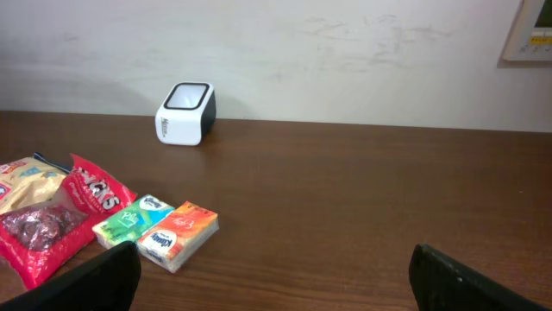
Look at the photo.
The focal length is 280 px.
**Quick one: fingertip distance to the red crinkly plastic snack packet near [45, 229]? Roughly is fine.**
Estimated at 307 millimetres.

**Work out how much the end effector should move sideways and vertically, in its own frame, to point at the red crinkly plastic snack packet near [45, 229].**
The gripper should go 237 millimetres to the left and 118 millimetres down.

